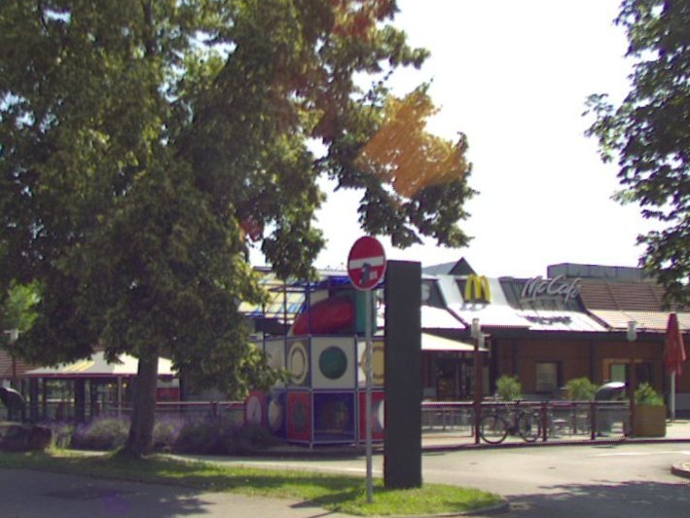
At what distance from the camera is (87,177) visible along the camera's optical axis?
1088 centimetres

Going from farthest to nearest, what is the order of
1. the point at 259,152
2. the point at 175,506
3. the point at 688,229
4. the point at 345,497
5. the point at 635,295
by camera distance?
the point at 635,295, the point at 688,229, the point at 259,152, the point at 345,497, the point at 175,506

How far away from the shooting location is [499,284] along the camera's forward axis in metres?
38.3

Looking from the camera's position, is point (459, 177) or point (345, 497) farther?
point (459, 177)

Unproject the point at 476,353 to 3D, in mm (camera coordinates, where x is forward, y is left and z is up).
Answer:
(24068, -3045, -2240)

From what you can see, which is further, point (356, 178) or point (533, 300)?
point (533, 300)

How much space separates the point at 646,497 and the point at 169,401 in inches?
993

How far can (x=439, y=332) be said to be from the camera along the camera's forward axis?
113ft

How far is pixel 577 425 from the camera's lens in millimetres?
27948

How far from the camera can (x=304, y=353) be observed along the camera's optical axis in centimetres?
2230

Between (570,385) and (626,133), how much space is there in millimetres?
24915

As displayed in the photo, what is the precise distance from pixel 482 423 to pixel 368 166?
10.5 m

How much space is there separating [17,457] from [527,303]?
25.2 m

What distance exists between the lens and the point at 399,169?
50.7 ft

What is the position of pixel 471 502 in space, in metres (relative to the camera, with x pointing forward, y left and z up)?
(11.22, -1.40, -2.68)

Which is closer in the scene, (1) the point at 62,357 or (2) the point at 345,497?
(2) the point at 345,497

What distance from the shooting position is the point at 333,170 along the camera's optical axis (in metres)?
15.6

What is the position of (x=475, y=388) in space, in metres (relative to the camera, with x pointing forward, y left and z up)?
(23.94, -3.04, -3.04)

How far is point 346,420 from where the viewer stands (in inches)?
896

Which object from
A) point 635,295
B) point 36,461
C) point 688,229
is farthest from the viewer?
point 635,295

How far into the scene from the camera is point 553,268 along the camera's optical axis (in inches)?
1735

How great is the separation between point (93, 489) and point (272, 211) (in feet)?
18.1

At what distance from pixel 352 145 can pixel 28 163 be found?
4.91 meters
